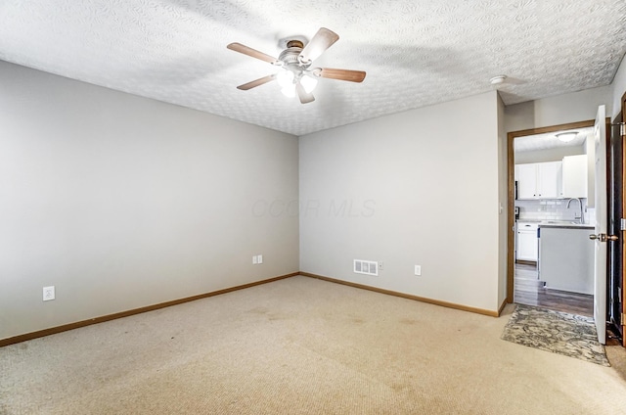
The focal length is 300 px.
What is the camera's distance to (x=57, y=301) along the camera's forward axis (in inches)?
116

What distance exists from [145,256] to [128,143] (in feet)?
4.40

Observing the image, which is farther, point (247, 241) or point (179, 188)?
point (247, 241)

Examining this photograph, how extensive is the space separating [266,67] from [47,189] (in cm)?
244

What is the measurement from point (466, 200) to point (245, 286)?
3.32 meters

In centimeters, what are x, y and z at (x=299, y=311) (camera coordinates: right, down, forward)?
(-16, 124, 353)

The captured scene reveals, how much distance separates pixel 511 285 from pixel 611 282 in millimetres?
963

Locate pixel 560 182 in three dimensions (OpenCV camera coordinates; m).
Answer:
(5.08, -0.51, 6.10)

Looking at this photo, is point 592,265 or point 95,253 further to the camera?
point 592,265

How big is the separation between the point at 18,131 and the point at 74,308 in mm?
1781

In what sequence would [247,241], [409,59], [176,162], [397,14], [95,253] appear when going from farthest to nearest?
[247,241] → [176,162] → [95,253] → [409,59] → [397,14]

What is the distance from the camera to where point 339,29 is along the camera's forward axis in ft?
7.18

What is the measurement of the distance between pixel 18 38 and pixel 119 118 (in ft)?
3.60

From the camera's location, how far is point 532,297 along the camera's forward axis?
4152 millimetres

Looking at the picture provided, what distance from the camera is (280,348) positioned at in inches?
102

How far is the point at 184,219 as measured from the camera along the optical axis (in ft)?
12.9

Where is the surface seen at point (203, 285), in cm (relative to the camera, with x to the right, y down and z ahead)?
(-151, 107, 411)

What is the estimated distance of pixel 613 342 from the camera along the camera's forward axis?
2.69 metres

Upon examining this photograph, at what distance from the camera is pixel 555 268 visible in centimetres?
450

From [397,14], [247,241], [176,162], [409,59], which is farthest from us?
[247,241]

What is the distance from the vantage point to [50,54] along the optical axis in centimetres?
255

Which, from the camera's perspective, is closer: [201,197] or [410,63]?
[410,63]

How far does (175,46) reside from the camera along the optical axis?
95.0 inches
